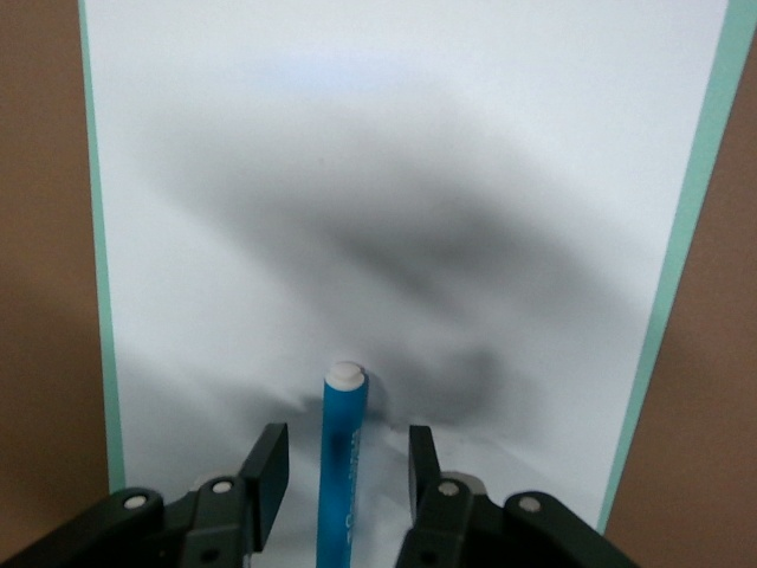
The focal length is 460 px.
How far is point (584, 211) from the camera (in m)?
0.16
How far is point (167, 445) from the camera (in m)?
0.20
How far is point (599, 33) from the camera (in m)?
0.14
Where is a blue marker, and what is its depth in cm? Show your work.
Pixel: (345, 385)
Opposite edges: (321, 464), (356, 466)
Apparent size = sqrt((356 - 321)^2 + (466 - 464)^2) = 35 px
Real size: about 1.4 cm
Depth = focal length * real size / apparent size = 460 * 1.4 / 35 = 18.4 cm
